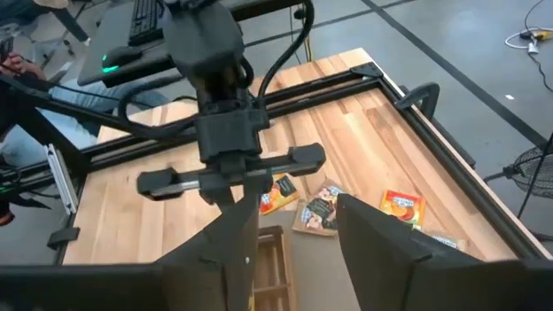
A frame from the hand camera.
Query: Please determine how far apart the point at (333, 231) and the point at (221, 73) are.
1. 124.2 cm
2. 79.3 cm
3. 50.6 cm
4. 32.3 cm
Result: 4.
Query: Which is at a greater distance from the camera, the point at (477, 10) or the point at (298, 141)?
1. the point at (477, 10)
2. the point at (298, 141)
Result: 1.
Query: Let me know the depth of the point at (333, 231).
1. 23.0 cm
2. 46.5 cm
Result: 2.
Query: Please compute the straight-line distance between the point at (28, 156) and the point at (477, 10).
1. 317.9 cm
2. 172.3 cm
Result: 1.
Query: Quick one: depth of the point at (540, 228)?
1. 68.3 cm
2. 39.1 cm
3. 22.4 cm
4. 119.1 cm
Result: 4.
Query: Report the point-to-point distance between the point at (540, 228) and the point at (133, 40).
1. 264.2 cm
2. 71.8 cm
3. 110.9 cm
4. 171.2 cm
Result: 4.
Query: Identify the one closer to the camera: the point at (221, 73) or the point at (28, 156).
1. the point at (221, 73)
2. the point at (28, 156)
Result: 1.
